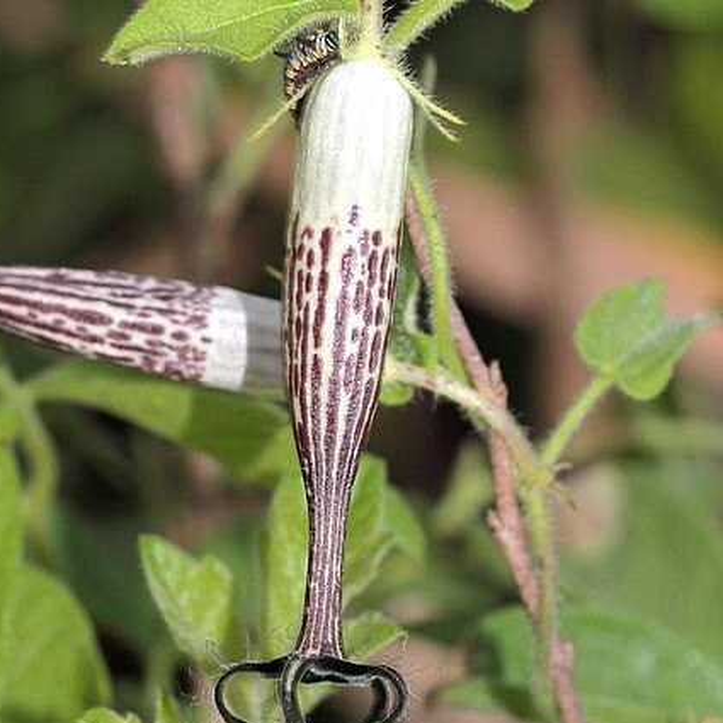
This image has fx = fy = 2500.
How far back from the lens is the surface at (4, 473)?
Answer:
22.6 centimetres.
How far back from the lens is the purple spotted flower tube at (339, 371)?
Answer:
18.7 centimetres.
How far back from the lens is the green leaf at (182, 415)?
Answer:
22.7 centimetres.
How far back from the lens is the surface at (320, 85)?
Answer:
18.8 centimetres.
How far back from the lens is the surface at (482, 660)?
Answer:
24.0 centimetres.
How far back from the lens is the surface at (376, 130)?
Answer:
18.5 centimetres.
